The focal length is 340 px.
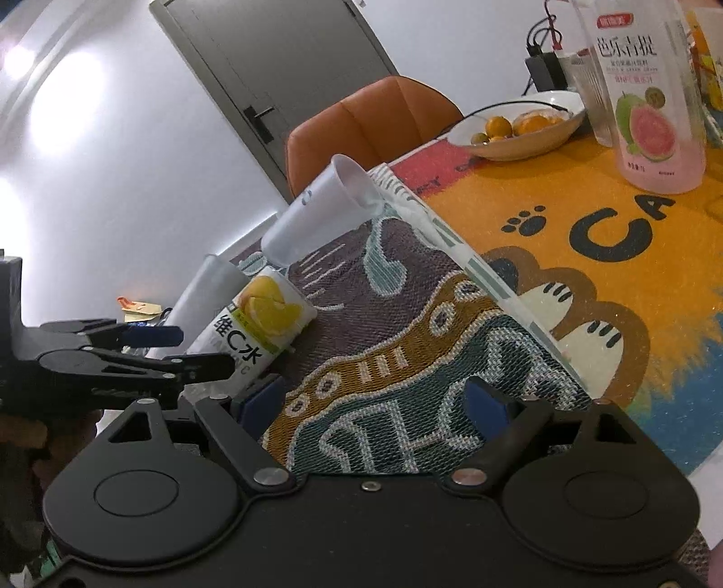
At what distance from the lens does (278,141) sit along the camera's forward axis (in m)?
1.542

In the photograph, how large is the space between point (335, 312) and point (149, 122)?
180.4 centimetres

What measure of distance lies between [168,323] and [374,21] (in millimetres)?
1649

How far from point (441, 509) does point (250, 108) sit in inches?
71.23

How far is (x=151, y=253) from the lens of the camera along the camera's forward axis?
1661 millimetres

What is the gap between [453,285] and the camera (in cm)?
19.6

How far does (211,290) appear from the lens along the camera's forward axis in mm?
342

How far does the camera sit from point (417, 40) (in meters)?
1.040

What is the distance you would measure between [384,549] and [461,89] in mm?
1347

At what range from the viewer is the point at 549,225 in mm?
234

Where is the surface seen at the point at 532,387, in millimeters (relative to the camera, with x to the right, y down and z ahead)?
(68, 37, 127)

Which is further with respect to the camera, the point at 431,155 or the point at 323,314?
the point at 431,155

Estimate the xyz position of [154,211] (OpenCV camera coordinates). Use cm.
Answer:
(-120.6, -48.8, 155.8)

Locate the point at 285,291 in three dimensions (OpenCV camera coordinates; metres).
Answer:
(-0.065, -0.006, 0.250)

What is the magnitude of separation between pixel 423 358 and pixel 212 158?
1.746 m

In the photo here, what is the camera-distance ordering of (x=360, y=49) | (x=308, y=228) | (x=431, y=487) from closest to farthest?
(x=431, y=487)
(x=308, y=228)
(x=360, y=49)

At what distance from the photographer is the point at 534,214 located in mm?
254

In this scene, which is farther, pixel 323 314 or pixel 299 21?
pixel 299 21

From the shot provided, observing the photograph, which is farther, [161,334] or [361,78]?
[361,78]

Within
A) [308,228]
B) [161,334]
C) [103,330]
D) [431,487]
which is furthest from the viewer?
[308,228]

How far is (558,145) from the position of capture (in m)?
0.314

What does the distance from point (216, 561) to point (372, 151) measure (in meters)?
0.874

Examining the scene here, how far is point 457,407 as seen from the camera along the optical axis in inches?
6.05
